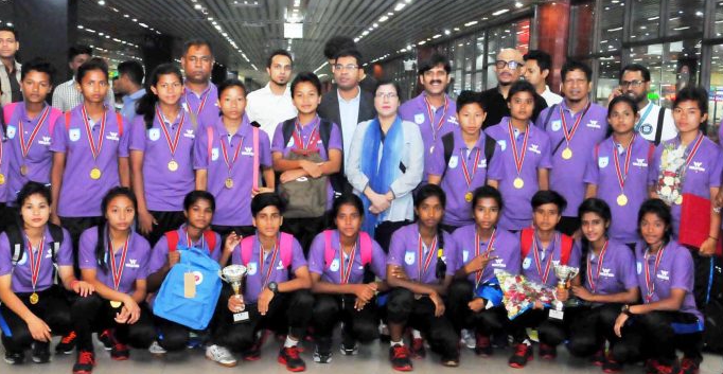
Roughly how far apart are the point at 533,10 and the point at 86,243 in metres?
11.0

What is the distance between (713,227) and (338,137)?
87.5 inches

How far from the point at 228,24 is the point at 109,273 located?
15224 mm

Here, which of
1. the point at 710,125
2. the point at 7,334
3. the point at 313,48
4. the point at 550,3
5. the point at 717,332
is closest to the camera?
the point at 7,334

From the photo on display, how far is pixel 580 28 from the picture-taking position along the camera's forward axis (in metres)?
12.3

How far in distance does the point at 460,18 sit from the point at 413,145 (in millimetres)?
11466

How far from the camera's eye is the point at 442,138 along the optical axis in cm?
486

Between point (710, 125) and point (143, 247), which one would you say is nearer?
point (143, 247)

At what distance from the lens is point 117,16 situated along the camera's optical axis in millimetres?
16889

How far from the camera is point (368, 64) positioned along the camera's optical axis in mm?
29427

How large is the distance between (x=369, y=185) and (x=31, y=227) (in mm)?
2051

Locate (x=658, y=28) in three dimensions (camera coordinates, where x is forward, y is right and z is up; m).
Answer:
(9.77, 3.75, 2.00)

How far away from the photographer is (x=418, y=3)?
13887 millimetres

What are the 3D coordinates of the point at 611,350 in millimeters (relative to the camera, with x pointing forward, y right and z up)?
(4273, 1396, -915)

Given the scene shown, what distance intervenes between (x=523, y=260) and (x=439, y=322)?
2.29 ft

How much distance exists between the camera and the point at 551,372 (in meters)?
4.31

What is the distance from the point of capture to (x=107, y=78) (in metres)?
4.60

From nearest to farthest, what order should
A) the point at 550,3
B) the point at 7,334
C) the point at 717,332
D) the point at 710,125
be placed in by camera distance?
the point at 7,334
the point at 717,332
the point at 710,125
the point at 550,3

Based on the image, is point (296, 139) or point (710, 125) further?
point (710, 125)

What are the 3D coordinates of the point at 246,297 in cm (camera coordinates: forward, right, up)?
(446, -68, -65)

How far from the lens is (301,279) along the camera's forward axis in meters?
4.43

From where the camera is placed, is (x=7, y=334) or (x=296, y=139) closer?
(x=7, y=334)

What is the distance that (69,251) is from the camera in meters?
4.21
